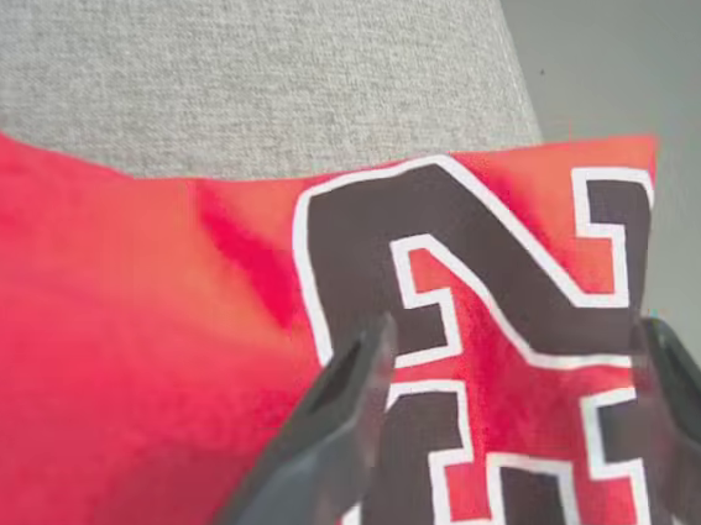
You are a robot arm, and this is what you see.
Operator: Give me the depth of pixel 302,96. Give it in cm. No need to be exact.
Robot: approx. 20 cm
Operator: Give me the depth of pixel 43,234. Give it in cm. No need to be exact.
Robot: approx. 16 cm
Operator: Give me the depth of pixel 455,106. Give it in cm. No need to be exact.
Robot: approx. 22 cm
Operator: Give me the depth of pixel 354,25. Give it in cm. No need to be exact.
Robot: approx. 22 cm
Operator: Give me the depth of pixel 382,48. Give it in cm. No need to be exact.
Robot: approx. 22 cm
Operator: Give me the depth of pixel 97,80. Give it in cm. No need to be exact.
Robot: approx. 18 cm
